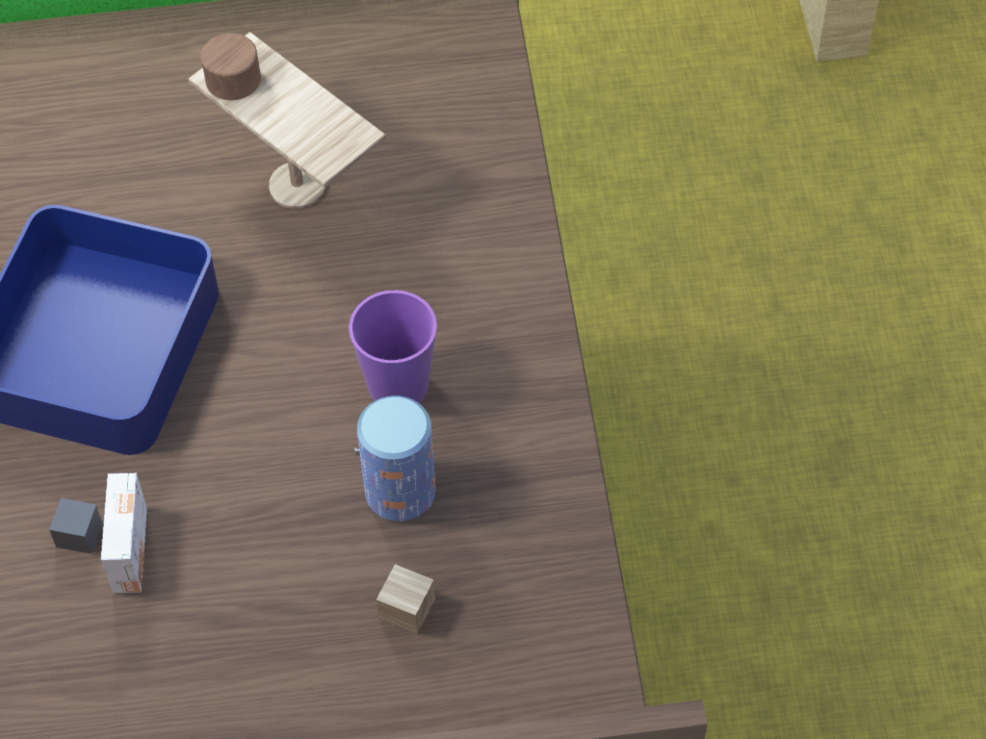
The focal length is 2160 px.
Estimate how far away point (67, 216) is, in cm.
212.9
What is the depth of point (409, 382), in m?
2.015
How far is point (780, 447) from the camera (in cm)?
295.0
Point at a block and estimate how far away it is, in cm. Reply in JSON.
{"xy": [75, 525], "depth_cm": 196.3}
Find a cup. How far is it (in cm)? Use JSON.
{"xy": [394, 338], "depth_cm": 206.4}
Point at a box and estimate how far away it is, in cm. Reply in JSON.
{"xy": [124, 533], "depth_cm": 192.2}
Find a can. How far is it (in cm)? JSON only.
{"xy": [397, 458], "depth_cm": 190.0}
